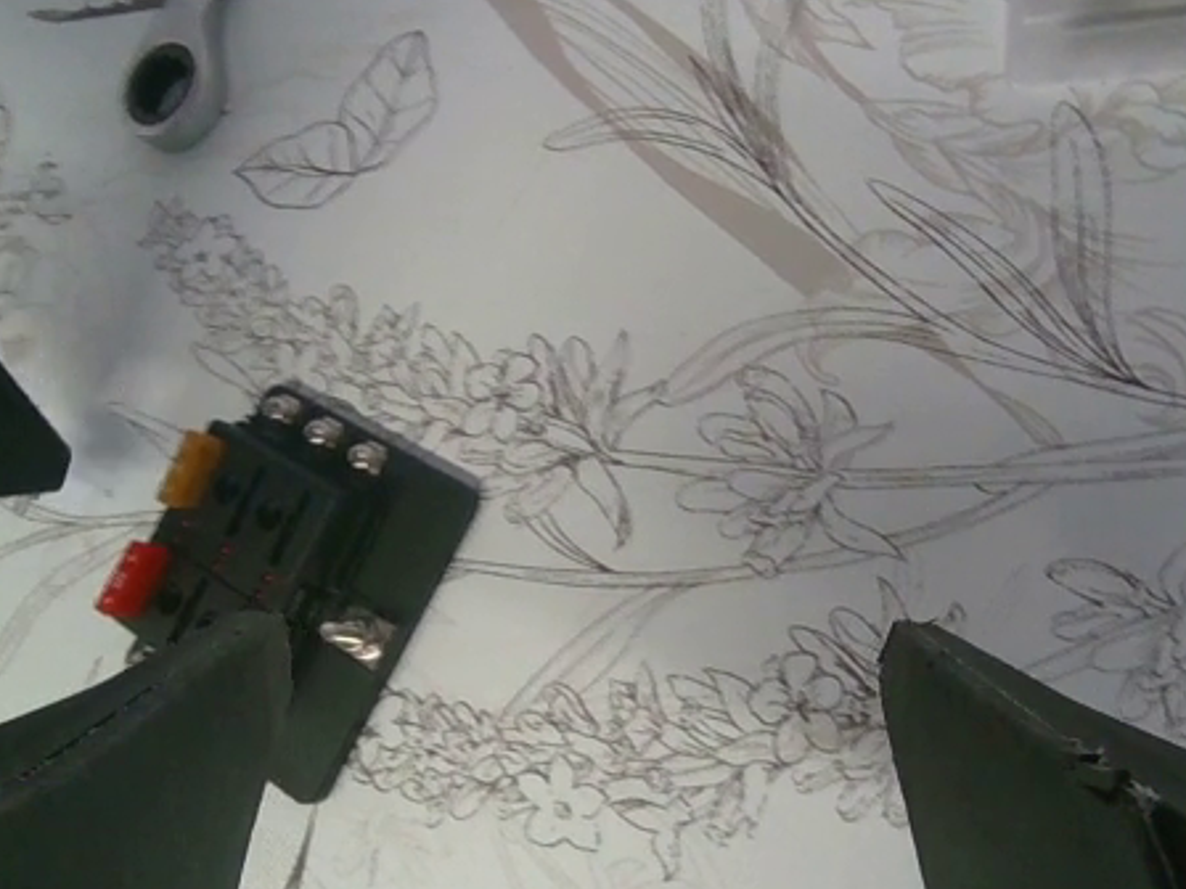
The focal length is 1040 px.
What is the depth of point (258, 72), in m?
0.301
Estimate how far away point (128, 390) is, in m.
0.296
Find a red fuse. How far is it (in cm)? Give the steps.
Pixel: (146, 562)
Opposite edges: (114, 616), (156, 543)
Apparent size = sqrt((156 - 114)^2 + (616 - 543)^2) = 84 px
Actual size: about 2.0 cm
Distance from the camera = focal length * actual size / apparent size = 1040 * 2.0 / 84 = 24.8 cm
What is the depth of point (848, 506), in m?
0.219
